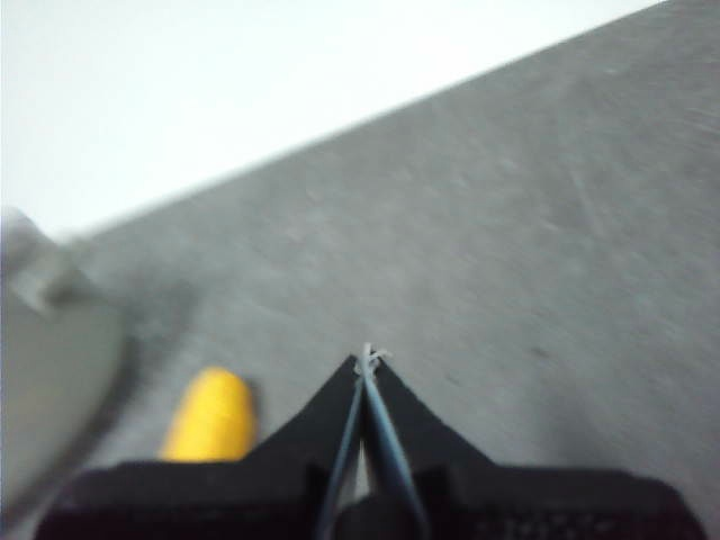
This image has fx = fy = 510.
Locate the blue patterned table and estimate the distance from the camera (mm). not in this picture
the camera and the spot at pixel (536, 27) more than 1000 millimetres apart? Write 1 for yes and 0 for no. 0
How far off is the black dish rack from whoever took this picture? no black dish rack visible
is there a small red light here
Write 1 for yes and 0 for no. 0
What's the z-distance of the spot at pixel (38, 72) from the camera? 684 millimetres
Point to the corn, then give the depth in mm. (212, 416), 311 millimetres
